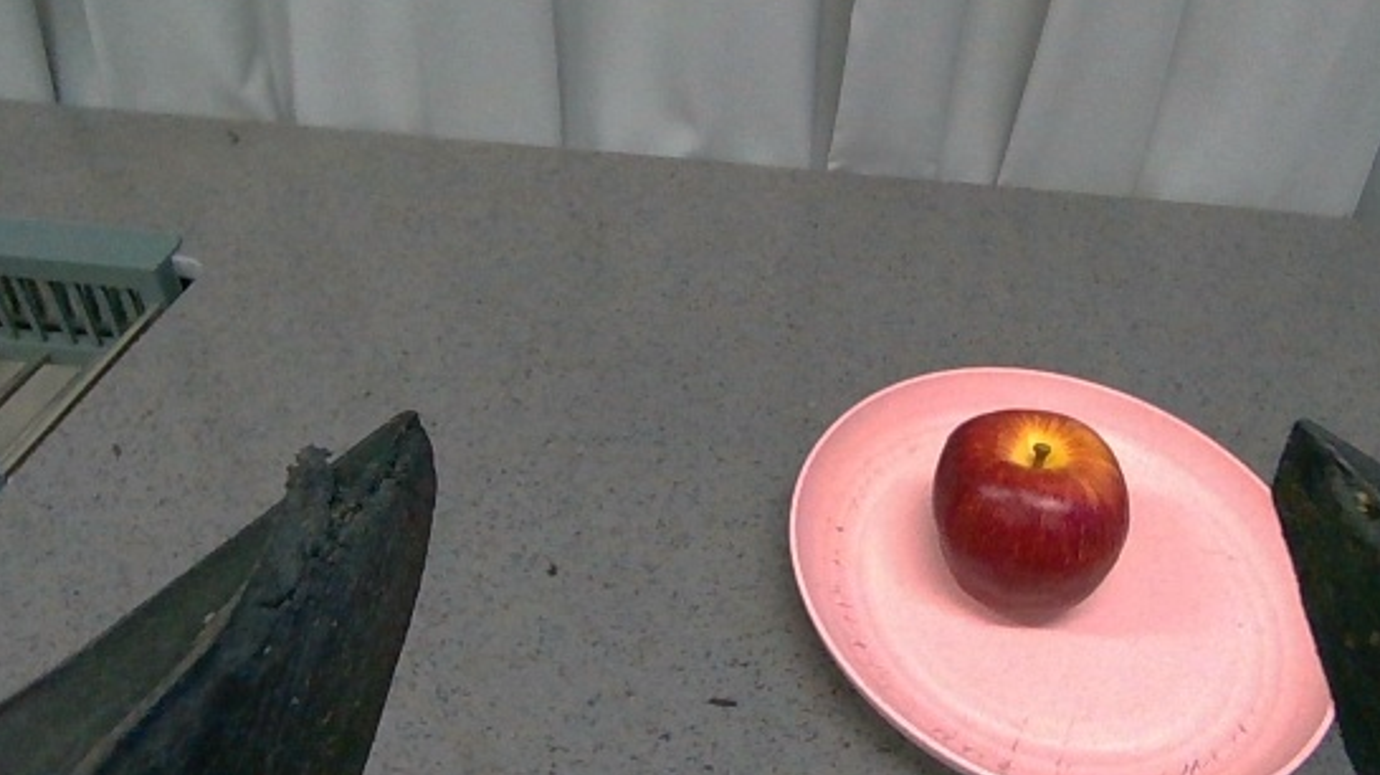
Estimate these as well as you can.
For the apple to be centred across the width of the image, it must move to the left.
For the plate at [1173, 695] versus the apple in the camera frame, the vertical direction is down.
